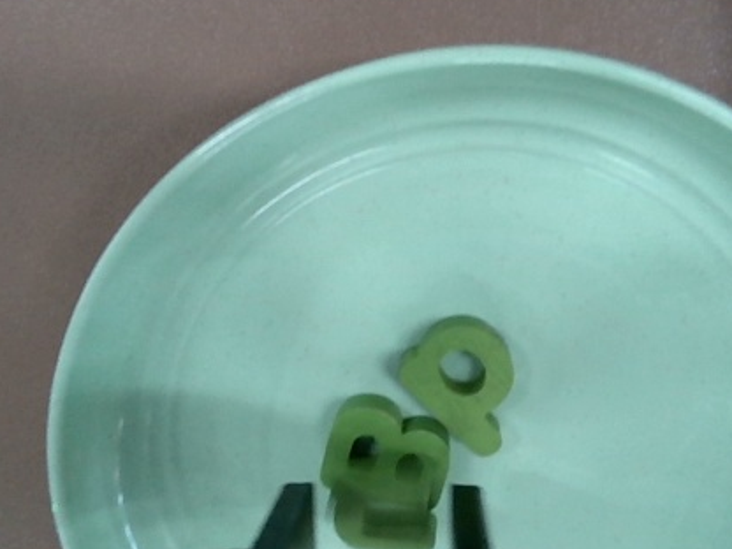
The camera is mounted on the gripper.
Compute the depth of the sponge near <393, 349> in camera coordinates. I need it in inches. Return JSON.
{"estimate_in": null}

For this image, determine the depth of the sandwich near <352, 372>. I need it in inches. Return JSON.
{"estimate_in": null}

Compute the norm of the vector from the spot at pixel <542, 27> to the pale green plate near <646, 215>. I need it in inches. Return JSON.
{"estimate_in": 2}

How far back from the lens is the spot at pixel <252, 11> in inches? Return JSON.
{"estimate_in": 6}

Tell me the distance between the spot at pixel <551, 285> and the spot at pixel <92, 210>. I need it in inches. Return JSON.
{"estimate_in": 4}

